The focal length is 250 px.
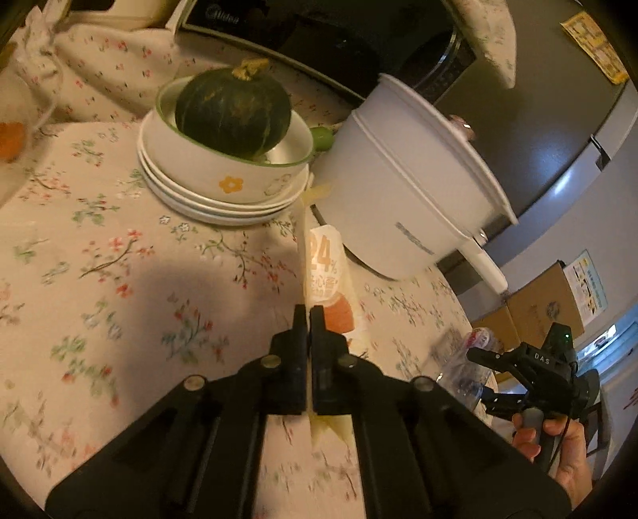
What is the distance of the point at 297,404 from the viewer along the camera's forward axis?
6.6 cm

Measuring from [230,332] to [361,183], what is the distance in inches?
7.05

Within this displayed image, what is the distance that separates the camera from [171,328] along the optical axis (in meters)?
0.14

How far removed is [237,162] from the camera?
0.15m

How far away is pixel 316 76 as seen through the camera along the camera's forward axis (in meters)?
0.29

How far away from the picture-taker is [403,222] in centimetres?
22.4

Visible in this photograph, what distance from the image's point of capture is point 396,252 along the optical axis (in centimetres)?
25.1

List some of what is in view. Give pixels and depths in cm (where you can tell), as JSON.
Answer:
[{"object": "floral tabletop", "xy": [100, 256], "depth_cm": 12.6}, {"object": "dark squash", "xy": [233, 110], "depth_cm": 14.7}, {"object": "snack wrapper", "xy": [325, 276]}, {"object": "bowl", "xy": [223, 176], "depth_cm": 15.2}, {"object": "white pot", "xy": [403, 192], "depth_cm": 20.9}]

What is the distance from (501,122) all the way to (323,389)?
2.203 feet

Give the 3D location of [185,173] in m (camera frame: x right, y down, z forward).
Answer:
(-0.085, -0.054, 0.147)

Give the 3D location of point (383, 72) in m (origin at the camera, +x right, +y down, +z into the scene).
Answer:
(0.115, -0.275, 0.290)

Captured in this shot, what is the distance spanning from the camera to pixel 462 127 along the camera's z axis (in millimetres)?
225

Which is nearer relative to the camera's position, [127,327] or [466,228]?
[127,327]

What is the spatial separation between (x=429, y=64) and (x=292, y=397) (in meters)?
0.47

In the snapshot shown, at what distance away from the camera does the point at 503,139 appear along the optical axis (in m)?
0.40

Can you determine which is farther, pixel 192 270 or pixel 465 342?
pixel 465 342

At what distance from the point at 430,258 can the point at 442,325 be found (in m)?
0.14

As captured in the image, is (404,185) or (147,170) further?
(404,185)
